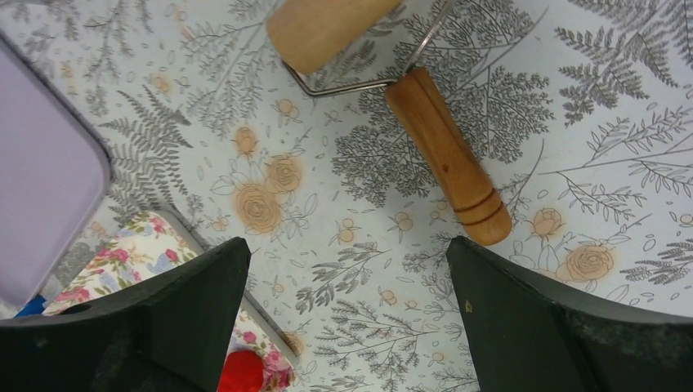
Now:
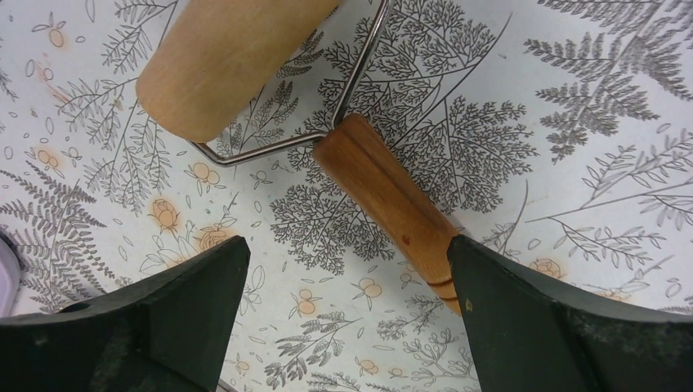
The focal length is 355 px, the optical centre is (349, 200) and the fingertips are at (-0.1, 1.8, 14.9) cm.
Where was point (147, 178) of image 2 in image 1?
[239, 108]
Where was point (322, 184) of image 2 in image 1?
[381, 127]
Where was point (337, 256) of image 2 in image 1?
[381, 190]
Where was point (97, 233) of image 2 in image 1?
[183, 152]
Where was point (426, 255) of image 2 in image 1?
[459, 182]
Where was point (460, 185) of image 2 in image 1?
[491, 138]
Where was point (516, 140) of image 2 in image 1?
[539, 105]
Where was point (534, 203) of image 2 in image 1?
[546, 159]
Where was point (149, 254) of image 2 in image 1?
[223, 175]
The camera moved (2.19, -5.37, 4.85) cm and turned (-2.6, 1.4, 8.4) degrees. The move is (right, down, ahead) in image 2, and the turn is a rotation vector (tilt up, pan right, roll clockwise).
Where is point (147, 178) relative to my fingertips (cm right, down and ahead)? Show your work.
Same point in image 1: (239, 108)
Lens distortion: small
Without the rotation = (239, 108) rotated by (2.6, -1.4, -8.4) degrees = (214, 108)
Disparity in y = 108 - 178 = -70 px
Pixels from centre = 108 - 200 = -92 px
Depth = (focal length · move down - pixels from centre · move ahead) / disparity = (355 · (-5.37) - (-92) · 4.85) / (-70) = (-1906.35 - (-446.2)) / (-70) = -1460.15 / (-70) = 20.9 cm
Right of the camera = (x - centre x) · depth / focal length = (147 - 349) · 20.9 / 355 = -11.9 cm
Down from the camera = (y - centre y) · depth / focal length = (178 - 200) · 20.9 / 355 = -1.3 cm
Offset = (right, down, depth) - fingertips = (-11.9, -1.3, 20.9) - (-0.1, 1.8, 14.9) = (-11.8, -3.1, 6.0) cm
Between the fingers? no
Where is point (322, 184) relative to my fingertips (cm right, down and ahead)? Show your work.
Same point in image 1: (381, 127)
Lens distortion: small
Without the rotation = (381, 127) rotated by (2.6, -1.4, -8.4) degrees = (360, 107)
Disparity in y = 107 - 184 = -77 px
Pixels from centre = 107 - 200 = -93 px
Depth = (focal length · move down - pixels from centre · move ahead) / disparity = (355 · (-5.37) - (-93) · 4.85) / (-77) = (-1906.35 - (-451.05)) / (-77) = -1455.3 / (-77) = 18.9 cm
Right of the camera = (x - centre x) · depth / focal length = (322 - 349) · 18.9 / 355 = -1.4 cm
Down from the camera = (y - centre y) · depth / focal length = (184 - 200) · 18.9 / 355 = -0.9 cm
Offset = (right, down, depth) - fingertips = (-1.4, -0.9, 18.9) - (-0.1, 1.8, 14.9) = (-1.3, -2.7, 4.0) cm
Between the fingers? no
